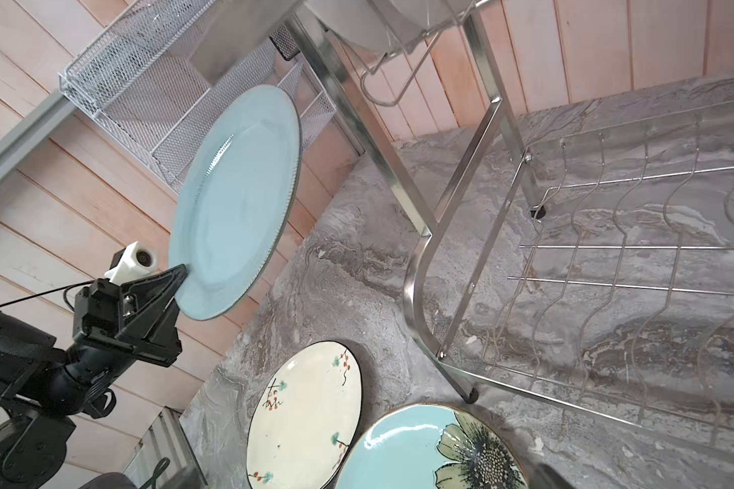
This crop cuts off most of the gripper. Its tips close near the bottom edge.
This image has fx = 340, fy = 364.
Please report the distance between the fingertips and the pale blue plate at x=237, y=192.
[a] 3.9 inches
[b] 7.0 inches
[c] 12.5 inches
c
